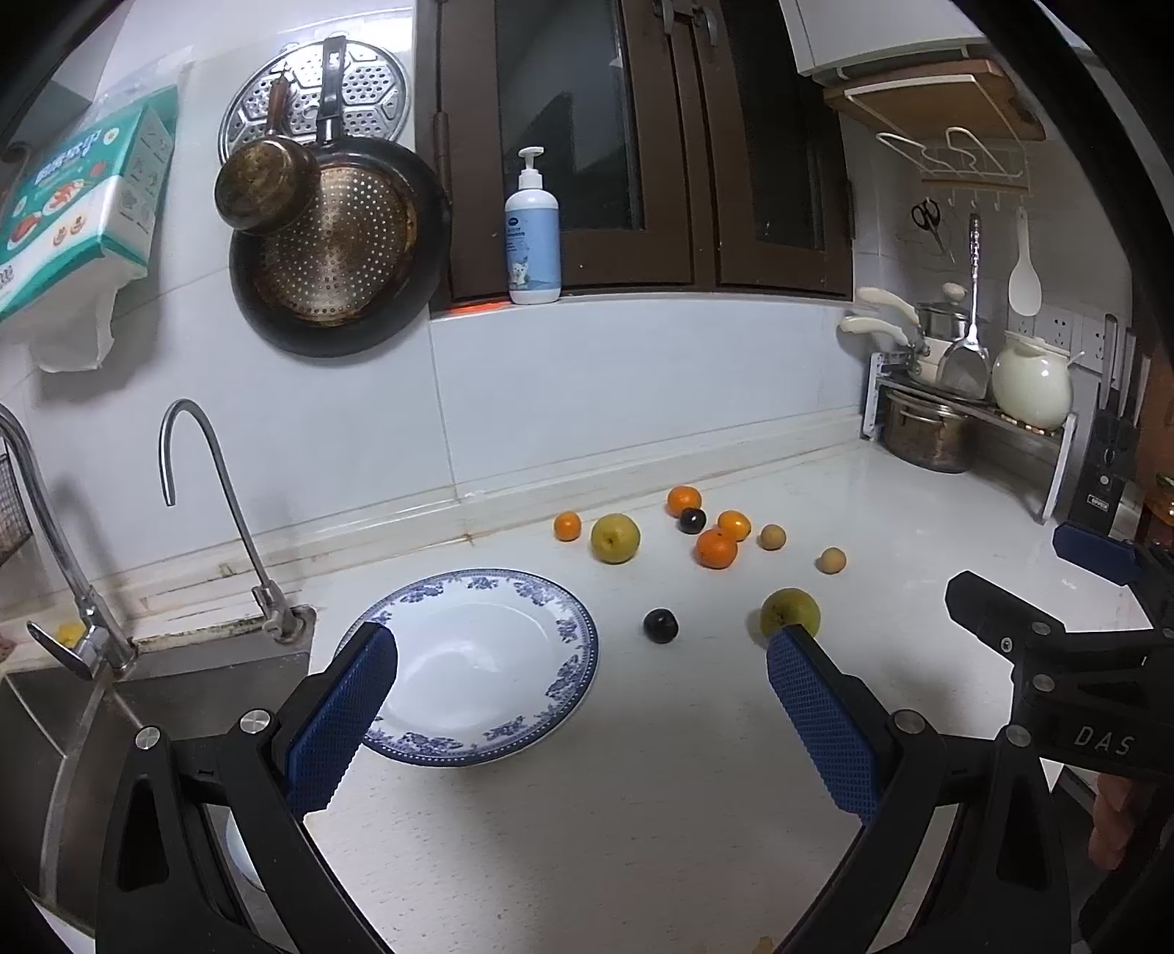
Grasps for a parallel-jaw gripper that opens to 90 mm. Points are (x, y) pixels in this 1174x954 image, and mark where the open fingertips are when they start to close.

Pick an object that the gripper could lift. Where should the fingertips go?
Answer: [[676, 553], [756, 560]]

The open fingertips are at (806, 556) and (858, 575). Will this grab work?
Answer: Yes

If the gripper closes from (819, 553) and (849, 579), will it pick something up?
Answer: Yes

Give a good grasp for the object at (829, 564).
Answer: [[804, 562], [857, 569]]

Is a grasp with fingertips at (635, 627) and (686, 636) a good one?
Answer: Yes

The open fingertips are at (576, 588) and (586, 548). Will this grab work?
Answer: No

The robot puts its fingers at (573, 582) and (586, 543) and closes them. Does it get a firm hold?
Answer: No

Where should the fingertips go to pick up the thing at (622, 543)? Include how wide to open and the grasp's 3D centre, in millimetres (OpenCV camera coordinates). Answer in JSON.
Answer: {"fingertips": [[575, 546], [658, 547]], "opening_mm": 84, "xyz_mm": [35, 49, 450]}

